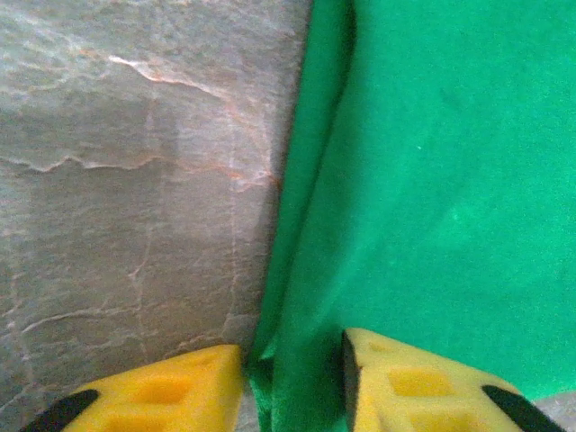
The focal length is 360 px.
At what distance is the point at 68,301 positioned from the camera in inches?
2.88

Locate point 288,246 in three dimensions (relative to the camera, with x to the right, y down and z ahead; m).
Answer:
(0.001, 0.007, 0.090)

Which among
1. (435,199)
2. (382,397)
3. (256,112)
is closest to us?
(382,397)

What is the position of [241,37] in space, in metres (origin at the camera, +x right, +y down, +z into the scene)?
(-0.009, -0.041, 0.080)

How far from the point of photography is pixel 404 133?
96 mm

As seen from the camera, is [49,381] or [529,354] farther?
[529,354]

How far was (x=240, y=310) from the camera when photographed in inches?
3.59

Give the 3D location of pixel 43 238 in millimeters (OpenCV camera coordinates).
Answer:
(-47, 4, 69)

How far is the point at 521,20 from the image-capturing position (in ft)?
0.370

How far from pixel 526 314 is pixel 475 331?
1.13 inches

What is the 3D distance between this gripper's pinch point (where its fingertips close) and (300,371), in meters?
0.007

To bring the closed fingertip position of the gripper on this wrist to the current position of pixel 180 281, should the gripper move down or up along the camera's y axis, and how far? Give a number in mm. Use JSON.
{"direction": "up", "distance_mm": 20}

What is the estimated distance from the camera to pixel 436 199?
109 millimetres

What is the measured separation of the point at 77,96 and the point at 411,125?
0.081 metres

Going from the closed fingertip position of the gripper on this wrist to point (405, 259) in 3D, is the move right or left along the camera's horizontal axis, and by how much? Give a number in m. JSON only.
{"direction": "right", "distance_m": 0.036}

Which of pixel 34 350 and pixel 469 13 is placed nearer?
pixel 34 350

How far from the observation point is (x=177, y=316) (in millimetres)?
84

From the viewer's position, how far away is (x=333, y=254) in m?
0.090

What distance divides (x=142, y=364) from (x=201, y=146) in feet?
0.172

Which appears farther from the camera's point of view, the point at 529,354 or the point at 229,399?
the point at 529,354

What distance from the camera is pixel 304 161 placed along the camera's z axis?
89mm

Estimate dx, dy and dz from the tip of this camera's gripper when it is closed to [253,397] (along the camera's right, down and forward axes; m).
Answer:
(-0.010, 0.015, 0.004)

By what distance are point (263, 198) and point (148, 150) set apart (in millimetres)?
29

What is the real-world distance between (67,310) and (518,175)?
143mm

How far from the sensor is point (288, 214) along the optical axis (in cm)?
8.9

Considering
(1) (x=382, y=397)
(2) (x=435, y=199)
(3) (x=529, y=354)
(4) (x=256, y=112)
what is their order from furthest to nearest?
1. (3) (x=529, y=354)
2. (2) (x=435, y=199)
3. (4) (x=256, y=112)
4. (1) (x=382, y=397)
